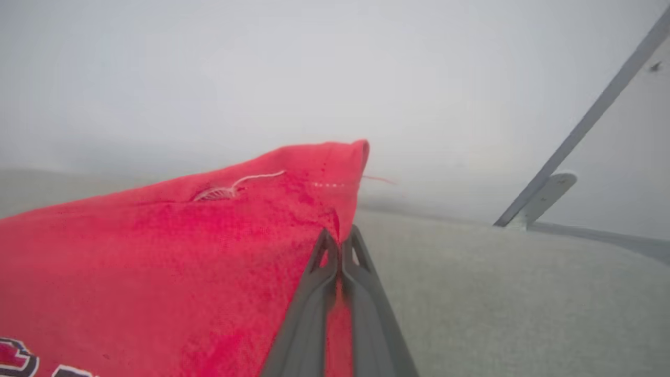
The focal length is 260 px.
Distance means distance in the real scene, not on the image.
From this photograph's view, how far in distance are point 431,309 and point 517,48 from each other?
249mm

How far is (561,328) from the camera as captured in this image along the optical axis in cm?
22.1

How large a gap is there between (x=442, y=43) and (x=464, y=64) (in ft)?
0.104

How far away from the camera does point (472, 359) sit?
20.9cm

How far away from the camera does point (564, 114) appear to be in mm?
270

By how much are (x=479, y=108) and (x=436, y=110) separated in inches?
1.74

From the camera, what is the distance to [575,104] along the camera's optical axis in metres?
0.260

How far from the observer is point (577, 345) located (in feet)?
0.693

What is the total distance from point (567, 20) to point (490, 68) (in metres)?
0.065

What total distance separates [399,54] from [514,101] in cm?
13.5

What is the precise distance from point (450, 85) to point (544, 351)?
0.257 meters

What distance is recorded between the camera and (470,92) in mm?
267

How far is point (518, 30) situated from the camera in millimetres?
215

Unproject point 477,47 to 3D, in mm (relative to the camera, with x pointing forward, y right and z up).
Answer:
(231, 131, 128)

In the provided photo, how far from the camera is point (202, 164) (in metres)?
0.424

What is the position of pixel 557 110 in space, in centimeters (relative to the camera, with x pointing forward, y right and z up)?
(26.7, 23.9, 8.2)

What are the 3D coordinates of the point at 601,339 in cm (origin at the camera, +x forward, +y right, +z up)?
(21.3, 23.6, -13.4)

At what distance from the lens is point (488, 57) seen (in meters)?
0.236
